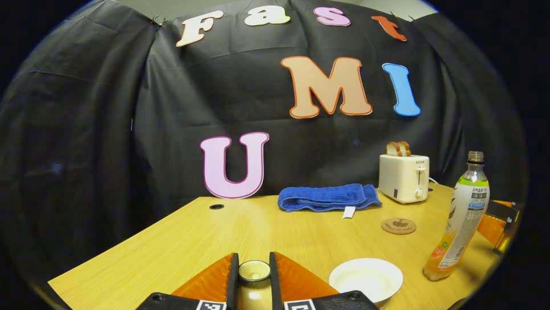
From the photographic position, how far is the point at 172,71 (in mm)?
724

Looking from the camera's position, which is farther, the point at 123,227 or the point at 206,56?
the point at 206,56

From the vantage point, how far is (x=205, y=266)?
230mm

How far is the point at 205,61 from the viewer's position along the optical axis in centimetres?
71.8

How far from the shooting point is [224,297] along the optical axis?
0.224ft

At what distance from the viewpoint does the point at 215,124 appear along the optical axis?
731 mm

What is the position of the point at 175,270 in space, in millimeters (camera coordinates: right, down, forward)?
(-157, 208, 205)

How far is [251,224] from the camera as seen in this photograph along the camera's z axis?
426 mm

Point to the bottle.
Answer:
(460, 220)

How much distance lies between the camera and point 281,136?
0.70 metres

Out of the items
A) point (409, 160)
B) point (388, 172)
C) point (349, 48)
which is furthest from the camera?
point (349, 48)

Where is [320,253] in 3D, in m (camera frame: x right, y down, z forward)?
(0.085, 0.192, 0.270)

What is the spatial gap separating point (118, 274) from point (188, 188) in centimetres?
59.5

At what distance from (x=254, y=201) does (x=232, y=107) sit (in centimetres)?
43.4

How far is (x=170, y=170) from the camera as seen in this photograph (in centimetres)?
71.4

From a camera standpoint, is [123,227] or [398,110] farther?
[398,110]

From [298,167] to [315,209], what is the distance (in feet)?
0.84

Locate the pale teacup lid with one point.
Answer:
[254,274]

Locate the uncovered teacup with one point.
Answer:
(366, 279)

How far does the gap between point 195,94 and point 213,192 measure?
505mm
